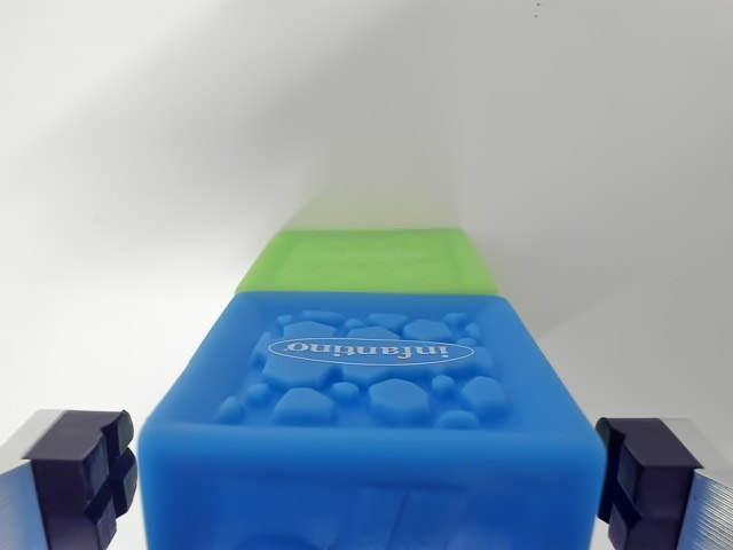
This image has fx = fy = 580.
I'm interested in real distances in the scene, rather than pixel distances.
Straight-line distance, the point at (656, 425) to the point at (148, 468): 0.084 m.
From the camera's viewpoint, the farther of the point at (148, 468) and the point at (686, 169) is the point at (686, 169).
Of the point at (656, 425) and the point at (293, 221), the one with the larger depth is the point at (293, 221).
